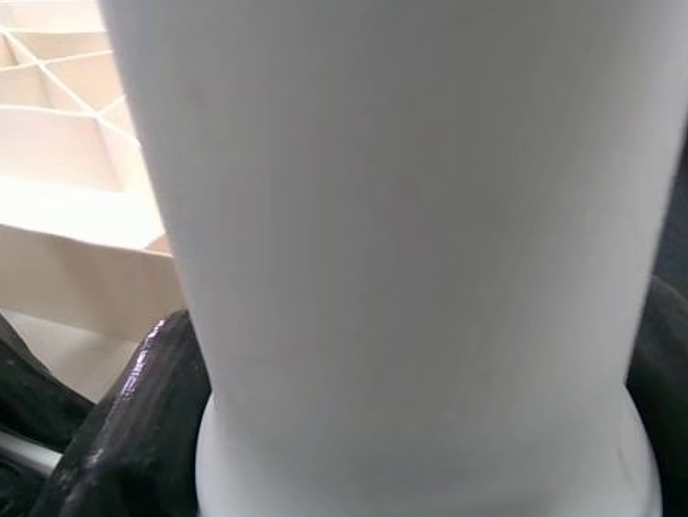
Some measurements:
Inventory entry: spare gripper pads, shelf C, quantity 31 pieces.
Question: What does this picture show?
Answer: It shows a close-up of a large, smooth white object between dark gripper parts, with a pale ribbed structure behind it on the left.

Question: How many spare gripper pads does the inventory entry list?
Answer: The entry lists 31 pieces.

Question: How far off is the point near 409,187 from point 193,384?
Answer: Around 1.3 in

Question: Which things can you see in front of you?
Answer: I can see a large smooth white object, dark glossy gripper parts on both sides of it, and a pale ribbed structure in the upper left.

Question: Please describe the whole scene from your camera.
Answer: A smooth, plain white object fills most of the view, narrowing toward the bottom before flaring out again at the lower edge. Dark, shiny gripper parts sit on either side of it. In the upper left there is a brightly lit, cream-coloured structure with crossing ribs.

